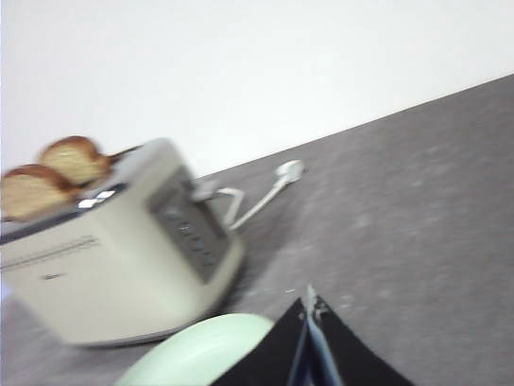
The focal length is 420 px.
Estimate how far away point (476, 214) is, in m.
0.420
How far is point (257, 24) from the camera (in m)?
0.706
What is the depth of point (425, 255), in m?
0.402
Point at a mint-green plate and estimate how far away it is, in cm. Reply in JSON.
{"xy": [194, 357], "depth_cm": 42.1}
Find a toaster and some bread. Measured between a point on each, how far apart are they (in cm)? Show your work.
Toaster: at (135, 260), depth ≈ 40.2 cm
Bread: at (74, 156), depth ≈ 42.0 cm
Offset across the image ≈ 12.1 cm
Depth offset = 42.0 − 40.2 = 1.8 cm
Straight-line distance = √(offset across the image² + depth offset²) = √(12.1² + 1.8²) = 12.2 cm
